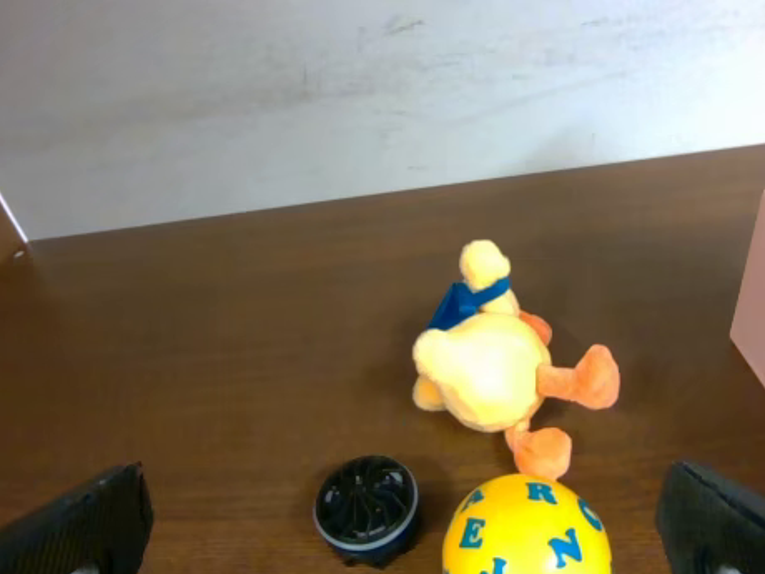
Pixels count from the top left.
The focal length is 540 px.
Q1. From the fingertips, how would one move along the gripper's axes to arrive at the yellow lettered ball?
A1. Right by 46 mm, down by 102 mm and forward by 74 mm.

Q2. Is the gap between the fingertips and the yellow plush duck smaller than 100 mm?
A2. No.

